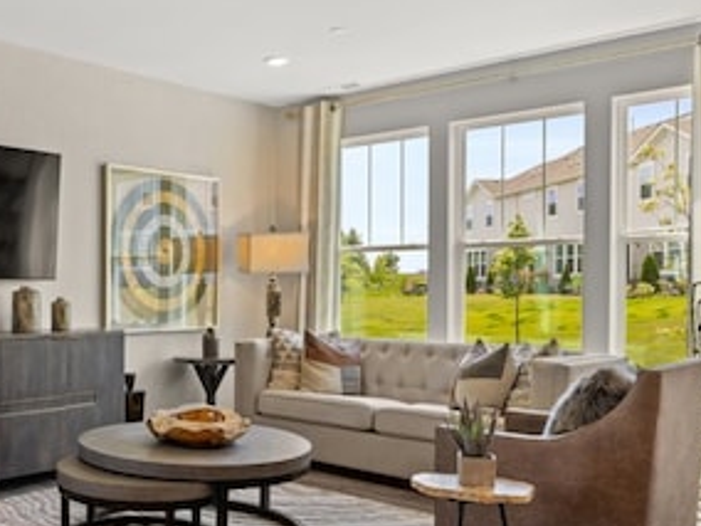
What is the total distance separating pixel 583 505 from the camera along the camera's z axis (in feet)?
9.88

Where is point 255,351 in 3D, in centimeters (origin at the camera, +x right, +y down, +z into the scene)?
(-65, 60, 566)

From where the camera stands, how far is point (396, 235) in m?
6.43

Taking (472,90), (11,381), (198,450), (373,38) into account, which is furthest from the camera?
(472,90)

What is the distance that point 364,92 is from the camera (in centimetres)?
656

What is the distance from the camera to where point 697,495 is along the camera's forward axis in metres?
3.45

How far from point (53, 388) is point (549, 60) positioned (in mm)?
3726

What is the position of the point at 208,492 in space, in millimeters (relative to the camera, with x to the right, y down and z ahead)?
(-556, 900, 3211)

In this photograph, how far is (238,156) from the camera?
6.67 metres

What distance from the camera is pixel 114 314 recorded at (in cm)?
556

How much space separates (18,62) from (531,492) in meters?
3.94

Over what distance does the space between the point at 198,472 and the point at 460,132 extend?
375 centimetres

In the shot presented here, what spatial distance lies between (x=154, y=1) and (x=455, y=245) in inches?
109

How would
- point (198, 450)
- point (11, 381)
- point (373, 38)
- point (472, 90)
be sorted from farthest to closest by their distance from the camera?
point (472, 90) > point (373, 38) > point (11, 381) > point (198, 450)

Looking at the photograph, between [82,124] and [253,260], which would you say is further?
[253,260]

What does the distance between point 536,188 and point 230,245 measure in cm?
229

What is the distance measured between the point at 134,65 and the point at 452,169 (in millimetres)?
2318

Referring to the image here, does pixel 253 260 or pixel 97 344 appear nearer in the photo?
pixel 97 344

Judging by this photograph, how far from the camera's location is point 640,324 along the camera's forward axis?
5.43 m

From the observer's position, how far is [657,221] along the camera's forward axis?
543cm

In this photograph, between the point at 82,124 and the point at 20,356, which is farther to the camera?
the point at 82,124

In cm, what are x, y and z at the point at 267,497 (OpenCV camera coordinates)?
(-40, 114, 402)

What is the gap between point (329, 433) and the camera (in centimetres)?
525
